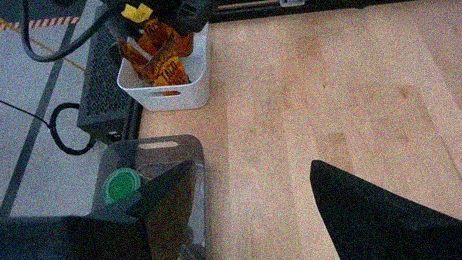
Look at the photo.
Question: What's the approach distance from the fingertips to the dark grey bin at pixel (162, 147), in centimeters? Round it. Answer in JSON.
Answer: {"estimate_cm": 21}

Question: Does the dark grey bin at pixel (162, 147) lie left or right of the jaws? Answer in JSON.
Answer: {"estimate": "left"}

